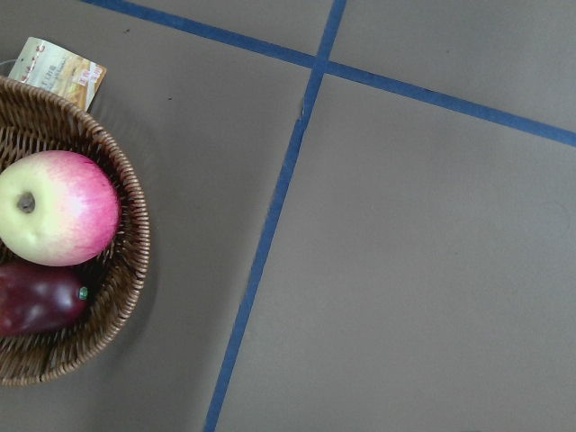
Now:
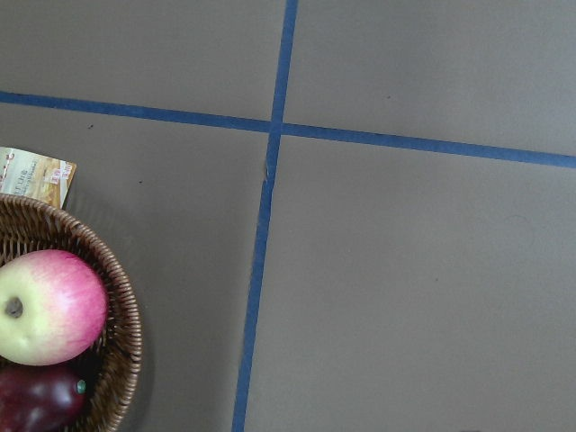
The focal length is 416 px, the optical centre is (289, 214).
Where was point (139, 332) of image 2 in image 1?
[147, 250]
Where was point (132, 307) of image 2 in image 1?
[144, 224]
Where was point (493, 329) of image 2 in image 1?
[503, 313]
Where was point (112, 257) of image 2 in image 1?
[130, 170]
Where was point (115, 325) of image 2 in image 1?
[124, 240]
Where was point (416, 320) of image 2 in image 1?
[426, 290]
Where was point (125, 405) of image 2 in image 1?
[124, 318]
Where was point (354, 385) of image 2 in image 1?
[350, 341]
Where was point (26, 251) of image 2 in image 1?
[45, 149]
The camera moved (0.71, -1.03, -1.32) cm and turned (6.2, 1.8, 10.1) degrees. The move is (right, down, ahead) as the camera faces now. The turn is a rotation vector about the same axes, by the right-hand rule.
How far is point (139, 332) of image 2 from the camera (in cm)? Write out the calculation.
In image 1: (147, 250)
Lens distortion: small
Corrected for the turn = (147, 250) rotated by (-6.2, -1.8, -10.1) degrees = (142, 323)
Disparity in y = 323 - 332 = -9 px, too small to triangulate
Depth by eye ≈ 31.3 cm
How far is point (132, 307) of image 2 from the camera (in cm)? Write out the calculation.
In image 1: (144, 224)
Lens distortion: small
Corrected for the turn = (144, 224) rotated by (-6.2, -1.8, -10.1) degrees = (136, 297)
Disparity in y = 297 - 307 = -10 px
Pixels from centre = 297 - 214 = 83 px
Depth = (focal length · move down - pixels from centre · move ahead) / disparity = (416 · (-1.03) - 83 · (-1.32)) / (-10) = (-428.48 - (-109.56)) / (-10) = -318.92 / (-10) = 31.9 cm
